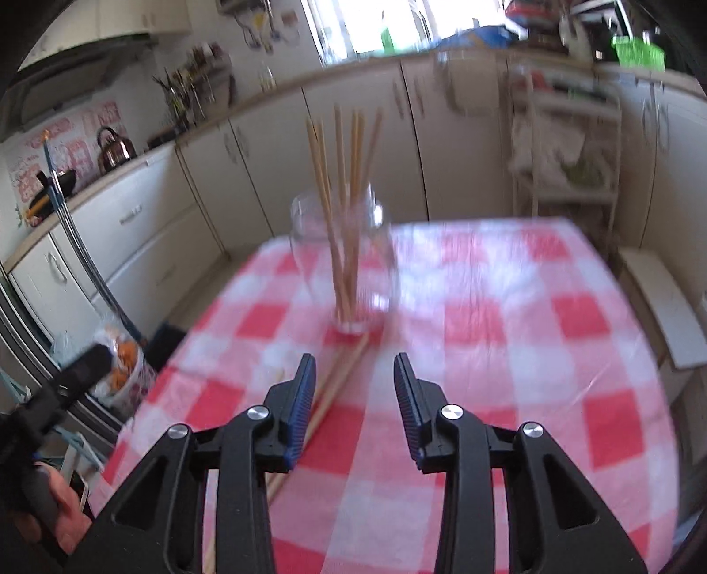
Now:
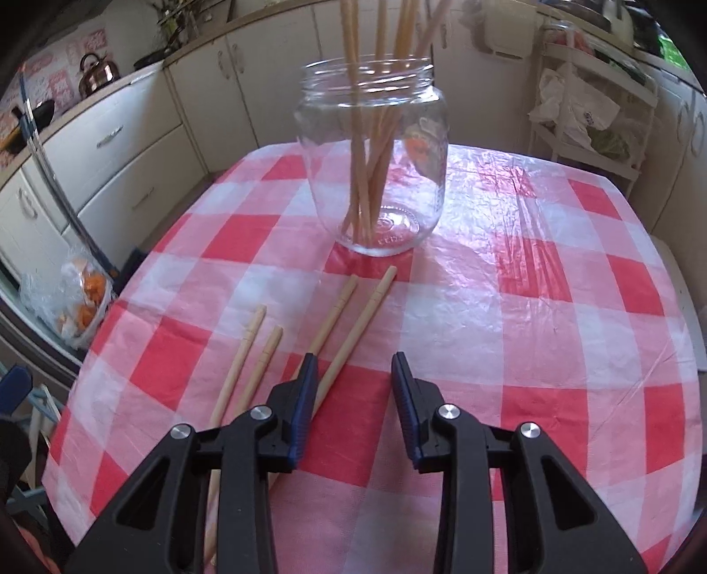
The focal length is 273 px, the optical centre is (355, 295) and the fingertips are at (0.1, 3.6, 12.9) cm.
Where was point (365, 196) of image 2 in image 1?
[343, 289]
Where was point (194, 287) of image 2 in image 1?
[231, 358]
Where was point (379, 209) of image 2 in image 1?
[356, 295]
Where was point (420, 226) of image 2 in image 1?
[387, 303]
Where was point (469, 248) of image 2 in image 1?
[425, 314]
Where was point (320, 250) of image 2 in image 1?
[319, 329]
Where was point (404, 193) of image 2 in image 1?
[376, 276]
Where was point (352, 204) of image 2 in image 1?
[337, 294]
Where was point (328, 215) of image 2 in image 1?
[322, 302]
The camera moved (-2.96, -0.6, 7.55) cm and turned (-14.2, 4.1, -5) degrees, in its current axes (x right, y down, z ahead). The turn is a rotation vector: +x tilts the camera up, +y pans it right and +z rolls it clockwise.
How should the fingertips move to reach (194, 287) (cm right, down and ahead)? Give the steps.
Match in image 1: (231, 358)
Lens distortion: too large to triangulate
Estimated depth ≈ 17.9 cm
Right of the camera ≈ -12.1 cm
Down from the camera ≈ -0.6 cm
Offset = (right, down, depth) - fingertips = (-12.1, -0.6, 17.9) - (0.1, 3.6, 12.9) = (-12.2, -4.2, 5.0) cm
If I closed now, would that point be between the fingertips? no
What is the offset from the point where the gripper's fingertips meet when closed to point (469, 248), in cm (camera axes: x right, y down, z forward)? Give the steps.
Match in image 1: (425, 314)
Lens distortion: too large to triangulate
Estimated depth ≈ 17.1 cm
Right of the camera ≈ 7.7 cm
Down from the camera ≈ -3.2 cm
Offset = (right, down, depth) - fingertips = (7.7, -3.2, 17.1) - (0.1, 3.6, 12.9) = (7.6, -6.8, 4.2) cm
If I closed now, would that point be between the fingertips? no
